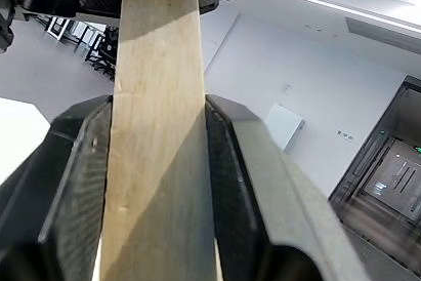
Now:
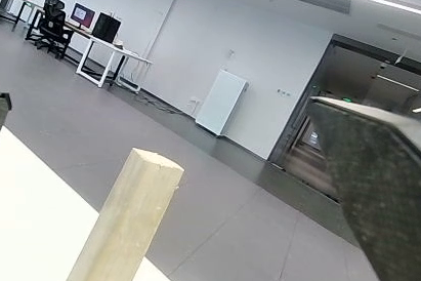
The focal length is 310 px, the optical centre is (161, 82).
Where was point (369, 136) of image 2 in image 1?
on the gripper
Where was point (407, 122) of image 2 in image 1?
on the gripper
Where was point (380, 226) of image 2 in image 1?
on the gripper
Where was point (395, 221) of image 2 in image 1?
on the gripper
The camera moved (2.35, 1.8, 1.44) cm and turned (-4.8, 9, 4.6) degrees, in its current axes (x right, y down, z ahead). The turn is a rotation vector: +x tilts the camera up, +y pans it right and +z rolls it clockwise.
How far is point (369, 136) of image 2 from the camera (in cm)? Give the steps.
Same point in image 1: it moves with the camera, so can't triangulate
Depth ≈ 6.9 cm
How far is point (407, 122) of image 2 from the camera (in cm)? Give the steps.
Same point in image 1: it moves with the camera, so can't triangulate
Depth ≈ 6.4 cm
